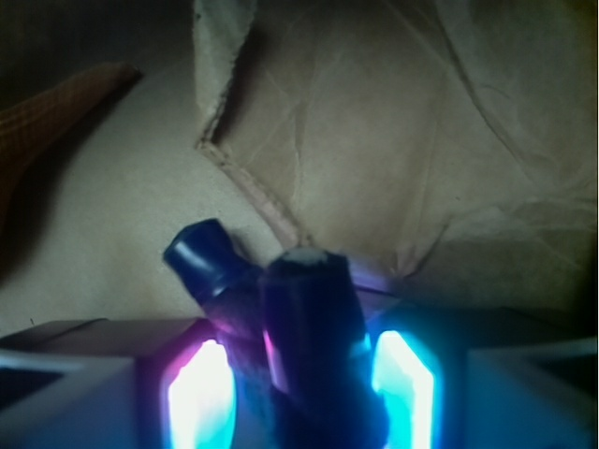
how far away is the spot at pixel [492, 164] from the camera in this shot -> About 2.7 inches
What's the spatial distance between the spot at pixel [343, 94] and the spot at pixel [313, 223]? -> About 1.2 inches
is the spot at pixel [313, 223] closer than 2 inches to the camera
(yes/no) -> No
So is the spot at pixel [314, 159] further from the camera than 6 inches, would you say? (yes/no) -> No
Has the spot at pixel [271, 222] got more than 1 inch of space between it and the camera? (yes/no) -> Yes
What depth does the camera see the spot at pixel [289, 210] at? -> About 2.8 inches
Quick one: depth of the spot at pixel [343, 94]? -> About 2.8 inches
